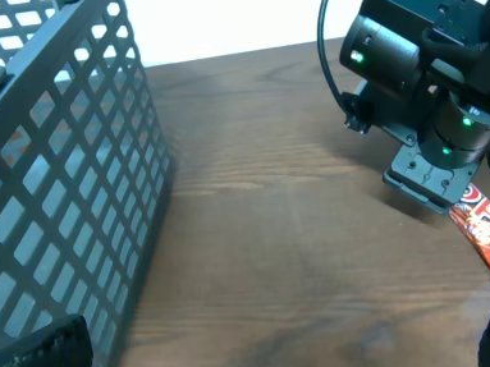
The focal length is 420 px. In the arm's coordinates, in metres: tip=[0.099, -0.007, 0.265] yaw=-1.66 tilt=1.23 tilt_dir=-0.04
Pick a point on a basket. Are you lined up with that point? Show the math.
Basket: at (21, 168)
Spot straight below the gripper: below the picture
Error right in the picture ≈ -0.162 m
Error up in the picture ≈ 0.133 m
Picture right, in the arm's axes = (cos(yaw), sin(yaw)) = (cos(-1.66), sin(-1.66)) = (-0.089, -0.996)
Picture up, in the arm's axes = (-sin(yaw), cos(yaw)) = (0.996, -0.089)
Move = error right * picture right + error up * picture up = -0.162 * (-0.089, -0.996) + 0.133 * (0.996, -0.089) = (0.147, 0.150) m
New position = tip + move = (0.099, -0.007) + (0.147, 0.150) = (0.246, 0.143) m
Distance to move = sqrt(0.147^2 + 0.150^2) = 0.210 m
Lined up (within 0.02 m)? 0.210 >= 0.02, so no
